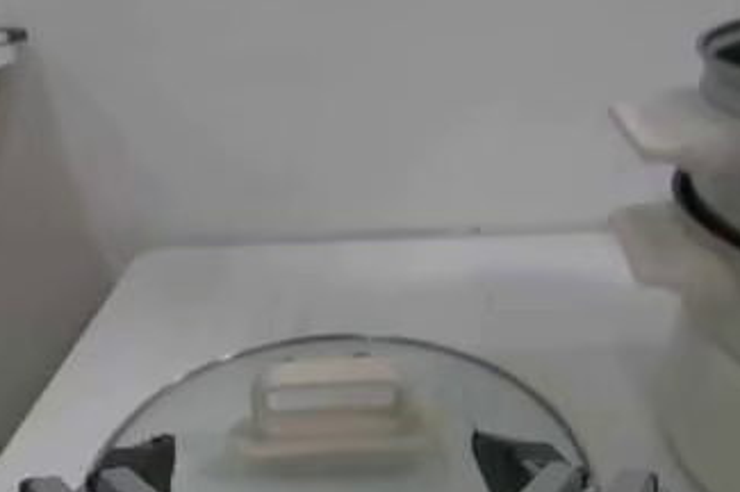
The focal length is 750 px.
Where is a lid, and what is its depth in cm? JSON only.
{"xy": [322, 424], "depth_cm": 41.0}
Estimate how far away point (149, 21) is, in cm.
67.6
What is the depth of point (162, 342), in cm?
58.4
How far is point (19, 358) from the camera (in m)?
0.841
